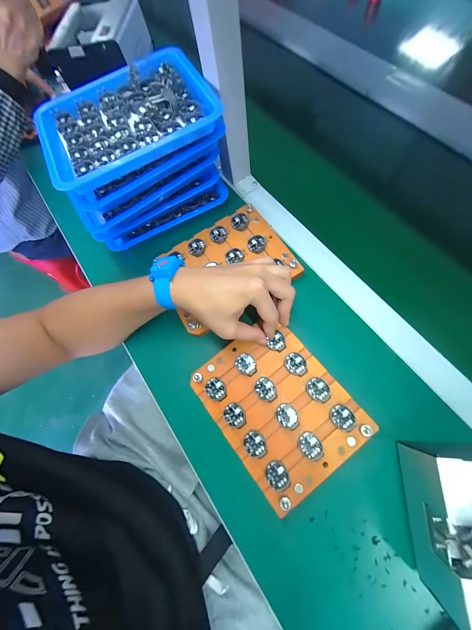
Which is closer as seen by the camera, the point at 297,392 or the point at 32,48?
the point at 297,392

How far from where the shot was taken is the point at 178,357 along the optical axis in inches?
16.09

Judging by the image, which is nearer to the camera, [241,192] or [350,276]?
[350,276]

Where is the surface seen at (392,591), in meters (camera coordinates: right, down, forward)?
(0.159, 0.280, 0.249)

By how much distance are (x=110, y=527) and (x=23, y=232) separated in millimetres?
808

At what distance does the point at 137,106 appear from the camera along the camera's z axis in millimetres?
332

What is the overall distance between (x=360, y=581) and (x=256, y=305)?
0.995 ft

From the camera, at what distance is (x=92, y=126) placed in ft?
1.082

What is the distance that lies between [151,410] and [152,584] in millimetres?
228

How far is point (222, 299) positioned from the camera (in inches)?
10.23

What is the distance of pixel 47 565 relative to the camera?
194 millimetres

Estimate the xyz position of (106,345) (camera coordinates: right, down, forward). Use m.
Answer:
(-0.185, 0.044, 0.352)

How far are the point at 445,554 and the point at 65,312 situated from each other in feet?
1.576

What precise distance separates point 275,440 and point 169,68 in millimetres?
509

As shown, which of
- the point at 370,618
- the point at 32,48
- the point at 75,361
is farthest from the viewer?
the point at 75,361

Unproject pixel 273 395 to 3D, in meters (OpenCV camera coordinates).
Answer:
(0.046, 0.100, 0.305)

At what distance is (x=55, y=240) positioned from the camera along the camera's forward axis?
0.748 metres

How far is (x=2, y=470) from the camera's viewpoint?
232 millimetres

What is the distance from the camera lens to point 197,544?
336 mm

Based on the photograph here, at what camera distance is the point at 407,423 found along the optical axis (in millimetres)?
297

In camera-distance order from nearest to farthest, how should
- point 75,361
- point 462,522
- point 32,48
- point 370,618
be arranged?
point 462,522 → point 370,618 → point 32,48 → point 75,361

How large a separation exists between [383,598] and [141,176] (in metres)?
0.546

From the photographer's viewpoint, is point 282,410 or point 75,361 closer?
point 282,410
